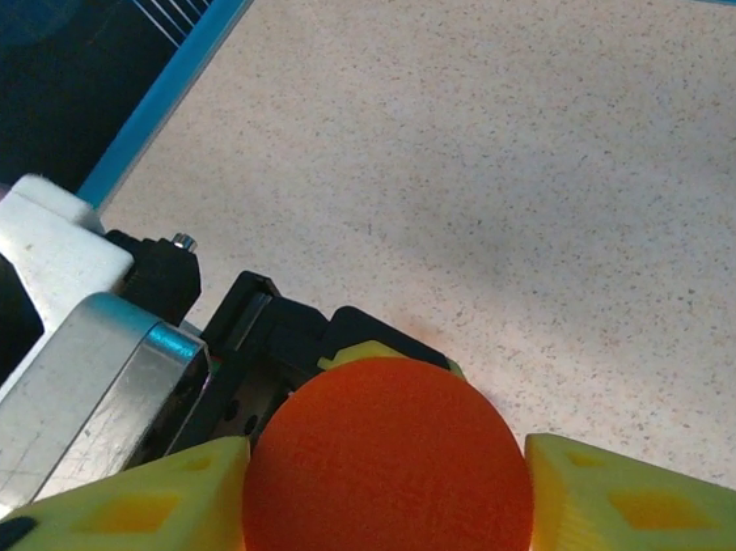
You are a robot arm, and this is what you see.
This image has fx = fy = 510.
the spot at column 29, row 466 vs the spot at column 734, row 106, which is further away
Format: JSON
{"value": "spot at column 734, row 106"}
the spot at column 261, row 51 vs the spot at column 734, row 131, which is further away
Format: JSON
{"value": "spot at column 261, row 51"}
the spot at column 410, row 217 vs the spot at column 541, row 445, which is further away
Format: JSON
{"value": "spot at column 410, row 217"}
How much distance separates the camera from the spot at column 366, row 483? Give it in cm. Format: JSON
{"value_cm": 8}
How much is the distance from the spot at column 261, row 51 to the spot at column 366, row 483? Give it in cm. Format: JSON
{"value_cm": 64}
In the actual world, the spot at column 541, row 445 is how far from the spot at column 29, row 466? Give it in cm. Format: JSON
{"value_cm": 9}
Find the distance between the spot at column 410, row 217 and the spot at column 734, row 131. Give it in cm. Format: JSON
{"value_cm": 27}
